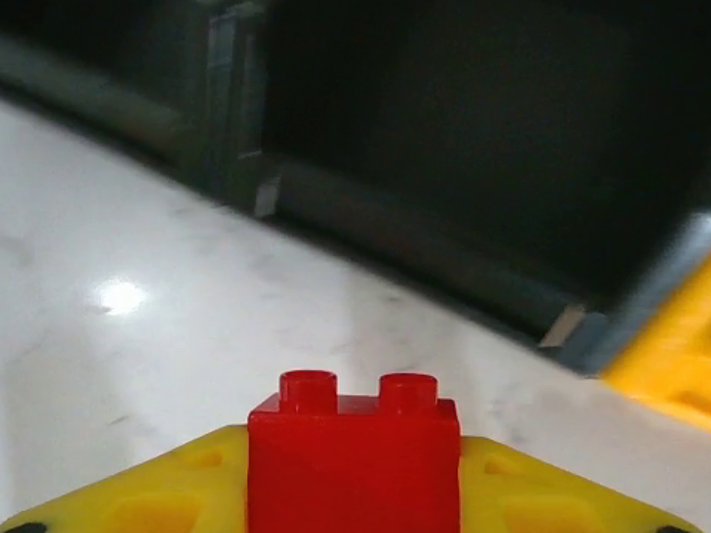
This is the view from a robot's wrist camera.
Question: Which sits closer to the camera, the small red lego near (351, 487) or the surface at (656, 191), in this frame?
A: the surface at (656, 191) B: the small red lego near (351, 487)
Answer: B: the small red lego near (351, 487)

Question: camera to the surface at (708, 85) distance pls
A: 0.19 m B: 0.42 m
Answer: A: 0.19 m

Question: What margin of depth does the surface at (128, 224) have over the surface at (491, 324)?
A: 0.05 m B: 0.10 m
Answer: A: 0.05 m

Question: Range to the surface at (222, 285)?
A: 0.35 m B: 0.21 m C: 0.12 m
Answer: B: 0.21 m

